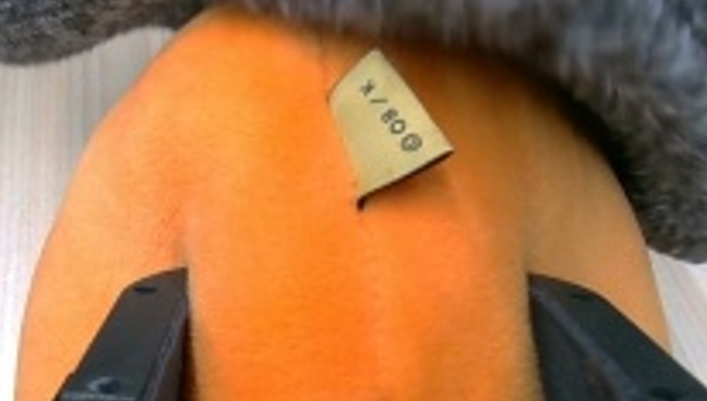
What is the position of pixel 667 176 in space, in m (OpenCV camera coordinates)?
(0.047, -0.003, 0.118)

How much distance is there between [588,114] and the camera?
0.108 meters

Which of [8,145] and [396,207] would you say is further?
[8,145]

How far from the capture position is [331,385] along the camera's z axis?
7.8 centimetres

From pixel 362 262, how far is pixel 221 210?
18mm

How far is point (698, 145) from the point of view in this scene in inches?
5.05

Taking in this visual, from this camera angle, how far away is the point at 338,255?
0.083 metres

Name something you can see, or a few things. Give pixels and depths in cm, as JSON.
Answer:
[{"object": "orange plush pumpkin", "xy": [362, 378], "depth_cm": 7.8}]

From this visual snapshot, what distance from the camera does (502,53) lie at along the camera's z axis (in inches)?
3.97

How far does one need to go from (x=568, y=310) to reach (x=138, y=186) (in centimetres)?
5.5

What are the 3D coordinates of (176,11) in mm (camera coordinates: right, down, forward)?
(-32, -34, 135)

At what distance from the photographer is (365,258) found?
0.272 ft

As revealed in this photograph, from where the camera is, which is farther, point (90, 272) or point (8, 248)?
point (8, 248)

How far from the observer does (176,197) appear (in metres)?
0.091

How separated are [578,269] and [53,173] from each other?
0.577 ft

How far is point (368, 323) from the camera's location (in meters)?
0.080

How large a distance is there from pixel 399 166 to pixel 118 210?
3.8 cm

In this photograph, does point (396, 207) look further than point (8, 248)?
No
